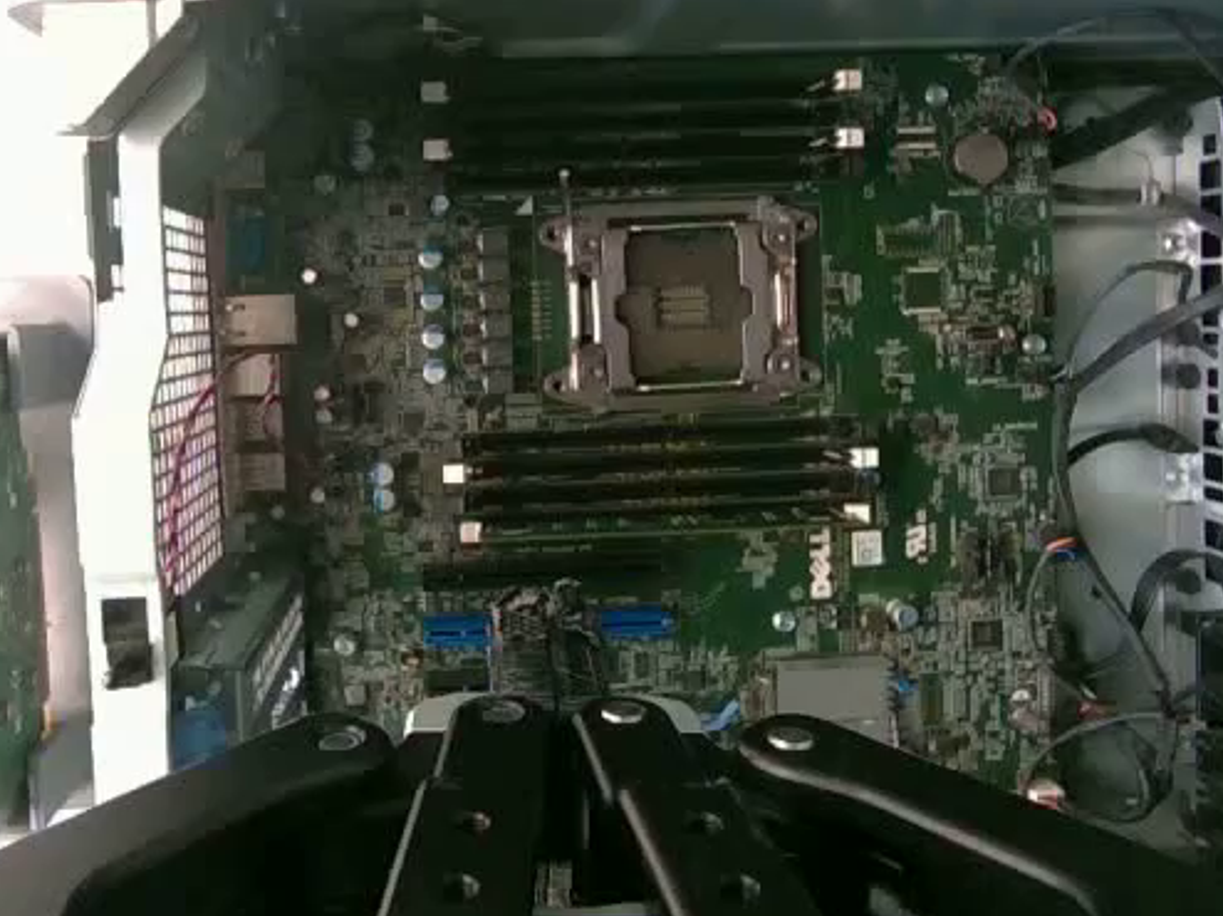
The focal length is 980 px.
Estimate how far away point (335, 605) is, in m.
0.362
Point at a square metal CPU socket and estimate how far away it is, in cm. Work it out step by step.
Position in the image: (682, 285)
Opposite edges: (570, 307), (795, 300)
Apparent size = √((795 − 570)² + (307 − 300)²) = 225 px
Real size ≈ 8.3 cm
Distance from the camera = focal length × real size / apparent size = 980 × 8.3 / 225 = 36.2 cm
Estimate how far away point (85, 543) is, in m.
0.208
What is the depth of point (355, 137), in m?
0.352
